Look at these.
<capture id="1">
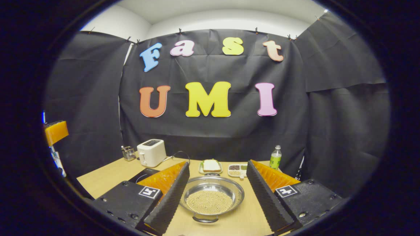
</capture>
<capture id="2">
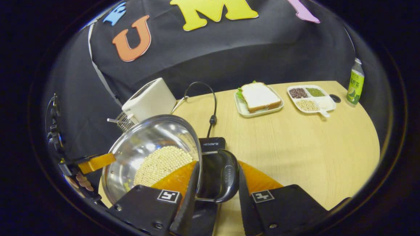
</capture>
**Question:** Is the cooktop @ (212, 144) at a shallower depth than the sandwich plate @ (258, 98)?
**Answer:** Yep

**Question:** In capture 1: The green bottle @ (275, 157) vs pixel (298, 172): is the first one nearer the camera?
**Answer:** Yep

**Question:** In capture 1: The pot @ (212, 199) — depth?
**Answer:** ~394 millimetres

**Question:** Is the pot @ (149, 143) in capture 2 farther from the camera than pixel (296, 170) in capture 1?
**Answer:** Nope

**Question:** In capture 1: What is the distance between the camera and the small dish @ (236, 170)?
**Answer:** ~646 millimetres

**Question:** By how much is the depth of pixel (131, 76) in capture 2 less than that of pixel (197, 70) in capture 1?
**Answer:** 365 millimetres

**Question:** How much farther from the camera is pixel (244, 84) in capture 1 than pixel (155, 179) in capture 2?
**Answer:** 697 millimetres

